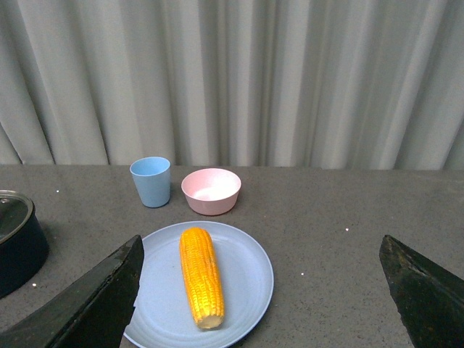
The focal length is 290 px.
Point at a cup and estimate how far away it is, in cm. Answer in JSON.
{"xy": [151, 182], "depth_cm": 54.2}
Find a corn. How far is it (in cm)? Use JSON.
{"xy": [201, 275], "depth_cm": 37.7}
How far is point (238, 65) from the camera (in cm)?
63.4
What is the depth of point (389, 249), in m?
0.094
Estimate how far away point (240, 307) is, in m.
0.379
